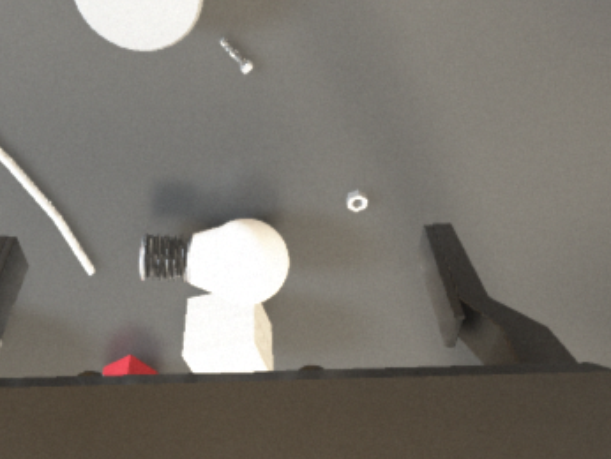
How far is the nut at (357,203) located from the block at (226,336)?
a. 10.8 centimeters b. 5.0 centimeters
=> a
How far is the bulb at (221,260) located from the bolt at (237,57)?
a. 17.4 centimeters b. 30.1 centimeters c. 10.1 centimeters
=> c
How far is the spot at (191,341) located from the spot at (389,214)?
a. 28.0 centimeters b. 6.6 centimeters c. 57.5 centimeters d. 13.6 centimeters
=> d
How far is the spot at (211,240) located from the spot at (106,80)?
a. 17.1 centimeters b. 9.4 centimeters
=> b
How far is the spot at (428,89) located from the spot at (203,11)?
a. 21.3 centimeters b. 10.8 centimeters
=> b
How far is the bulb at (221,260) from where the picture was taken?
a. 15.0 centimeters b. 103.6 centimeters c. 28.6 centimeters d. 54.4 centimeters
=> c
